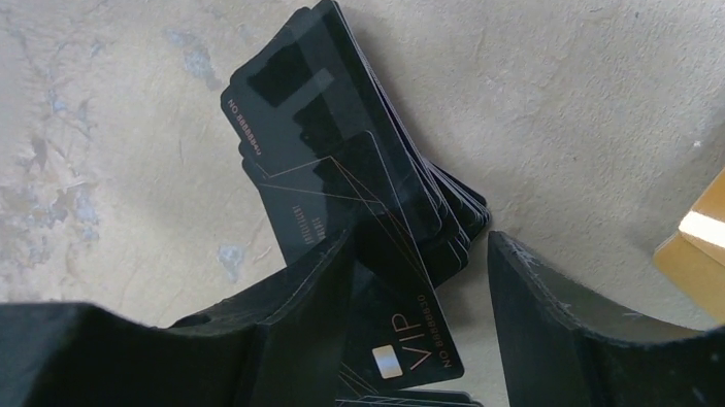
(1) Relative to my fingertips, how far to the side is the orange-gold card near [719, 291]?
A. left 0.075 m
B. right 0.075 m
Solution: B.
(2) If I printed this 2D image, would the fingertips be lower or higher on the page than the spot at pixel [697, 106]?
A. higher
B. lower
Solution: B.
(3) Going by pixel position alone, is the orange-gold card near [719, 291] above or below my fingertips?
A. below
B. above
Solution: A.
